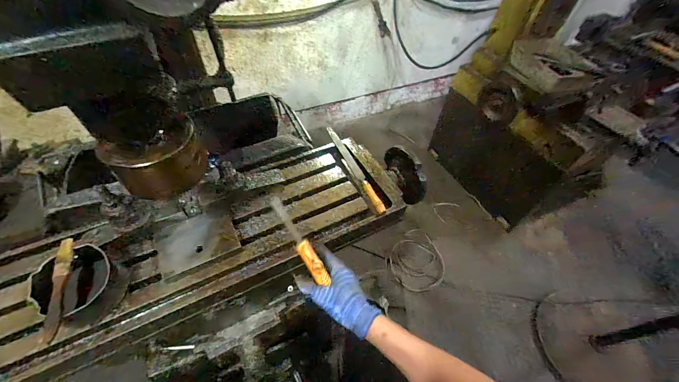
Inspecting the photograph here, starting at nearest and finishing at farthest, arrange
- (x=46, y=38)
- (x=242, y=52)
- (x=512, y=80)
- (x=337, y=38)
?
1. (x=46, y=38)
2. (x=512, y=80)
3. (x=242, y=52)
4. (x=337, y=38)

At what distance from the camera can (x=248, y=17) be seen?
140.5 centimetres

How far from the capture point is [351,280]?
46.8cm

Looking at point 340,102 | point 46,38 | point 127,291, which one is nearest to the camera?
point 46,38

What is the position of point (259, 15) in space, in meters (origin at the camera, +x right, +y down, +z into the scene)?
(-0.396, -0.867, 1.418)

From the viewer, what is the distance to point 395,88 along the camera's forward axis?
2138mm

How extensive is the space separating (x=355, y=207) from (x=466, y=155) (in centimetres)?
104.1

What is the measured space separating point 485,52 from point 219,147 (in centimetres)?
133.2

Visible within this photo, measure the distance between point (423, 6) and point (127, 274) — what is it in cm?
227.8

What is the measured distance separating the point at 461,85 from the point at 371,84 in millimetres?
729

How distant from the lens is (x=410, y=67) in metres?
1.975

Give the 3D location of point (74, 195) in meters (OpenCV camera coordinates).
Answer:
(-0.521, 0.008, 0.567)

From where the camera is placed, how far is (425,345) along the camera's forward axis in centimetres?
39.5

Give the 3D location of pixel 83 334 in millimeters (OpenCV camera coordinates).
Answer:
(-387, 217, 435)

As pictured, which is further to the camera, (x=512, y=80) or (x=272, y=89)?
(x=272, y=89)

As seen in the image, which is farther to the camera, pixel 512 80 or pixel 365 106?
pixel 365 106

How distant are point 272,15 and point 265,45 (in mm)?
153

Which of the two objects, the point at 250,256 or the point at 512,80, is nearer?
the point at 250,256

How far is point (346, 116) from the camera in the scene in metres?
2.121

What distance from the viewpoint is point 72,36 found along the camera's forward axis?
0.252 m

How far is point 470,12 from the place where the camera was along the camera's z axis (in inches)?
74.01

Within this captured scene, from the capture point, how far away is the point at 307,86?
1.818 metres

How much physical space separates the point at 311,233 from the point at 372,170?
0.716ft
